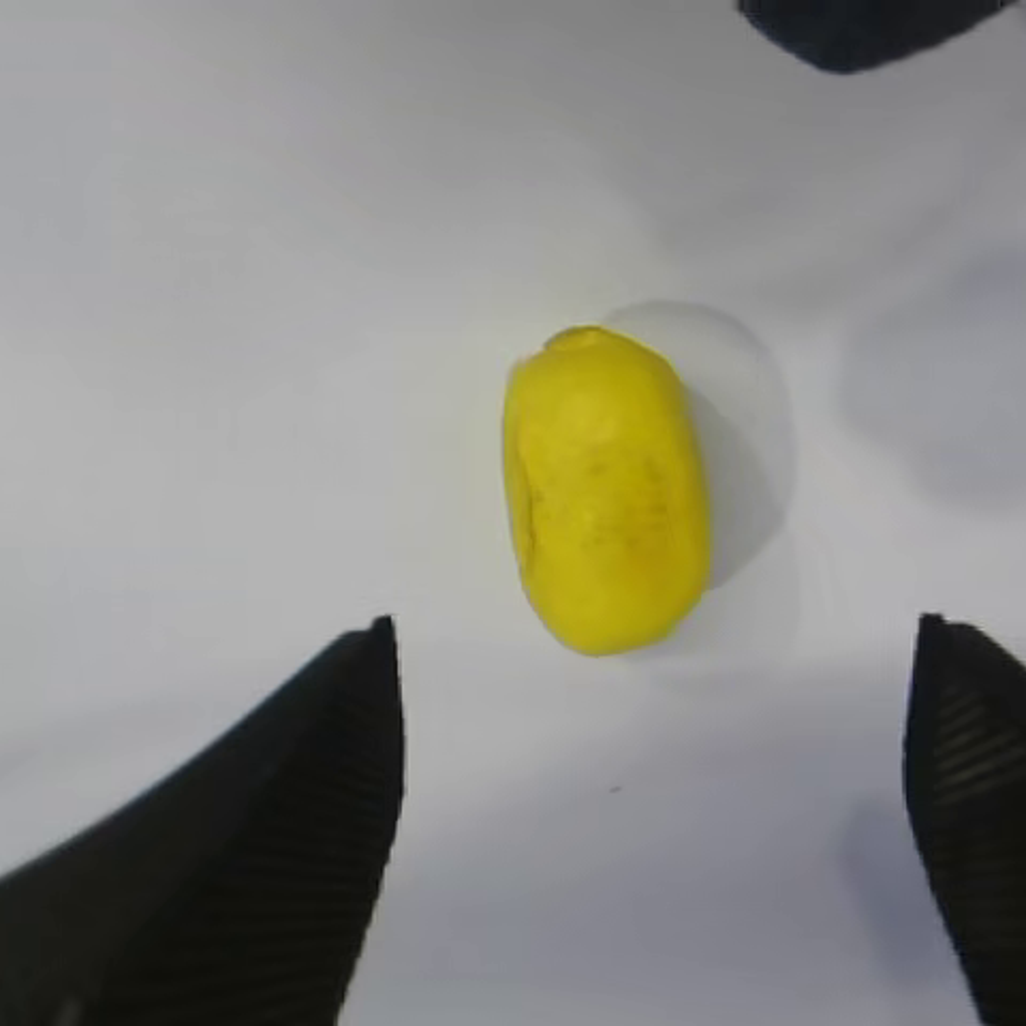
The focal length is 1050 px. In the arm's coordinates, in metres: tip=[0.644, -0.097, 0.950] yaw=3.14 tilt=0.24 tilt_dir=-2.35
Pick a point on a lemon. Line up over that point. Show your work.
Lemon: pixel (608, 494)
Spot straight below the gripper: (572, 498)
Gap right in the picture ≈ 0.006 m
Gap up in the picture ≈ 0.000 m
Picture right, in the arm's axes = (cos(yaw), sin(yaw)) = (cos(3.14), sin(3.14)) = (-1.000, 0.002)
Picture up, in the arm's axes = (-sin(yaw), cos(yaw)) = (-0.002, -1.000)
Move = gap right · picture right + gap up · picture up = 0.006 · (-1.000, 0.002) + 0.000 · (-0.002, -1.000) = (-0.006, 0.000) m
Goal = tip + move = (0.644, -0.097) + (-0.006, 0.000) = (0.638, -0.097) m
Distance to move = √((-0.006)² + 0.000²) = 0.006 m
Lined up before moving (within 0.02 m)? 0.006 < 0.02, so yes
